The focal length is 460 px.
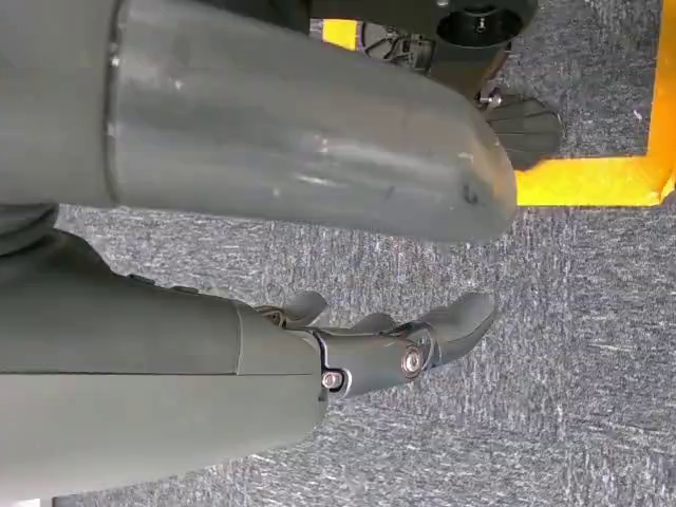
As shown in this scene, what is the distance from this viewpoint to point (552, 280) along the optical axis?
0.591 metres

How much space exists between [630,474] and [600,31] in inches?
22.57

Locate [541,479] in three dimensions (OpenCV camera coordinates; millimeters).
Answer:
(275, 306, 593)

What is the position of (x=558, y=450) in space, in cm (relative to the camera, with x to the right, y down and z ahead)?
(29.4, 26.4, 58.5)

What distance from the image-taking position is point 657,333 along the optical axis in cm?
53.4

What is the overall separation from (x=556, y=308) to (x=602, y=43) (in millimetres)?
353

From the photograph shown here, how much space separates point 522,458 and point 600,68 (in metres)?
0.534

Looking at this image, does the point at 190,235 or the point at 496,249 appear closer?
the point at 496,249

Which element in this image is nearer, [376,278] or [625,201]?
[625,201]

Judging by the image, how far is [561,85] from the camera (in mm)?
592

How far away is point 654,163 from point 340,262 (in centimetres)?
45.7

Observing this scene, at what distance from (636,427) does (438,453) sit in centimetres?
26.6

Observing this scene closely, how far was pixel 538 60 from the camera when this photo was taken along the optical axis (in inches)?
23.84

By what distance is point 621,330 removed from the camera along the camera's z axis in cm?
55.2

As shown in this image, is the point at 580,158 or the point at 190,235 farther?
the point at 190,235

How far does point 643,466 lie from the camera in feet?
1.767

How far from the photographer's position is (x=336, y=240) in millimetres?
749

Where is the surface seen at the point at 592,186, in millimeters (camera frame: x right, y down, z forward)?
(332, -88, 573)

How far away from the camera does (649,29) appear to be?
0.545 meters

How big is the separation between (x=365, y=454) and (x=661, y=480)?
402 millimetres

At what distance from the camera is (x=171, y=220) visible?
0.921 metres
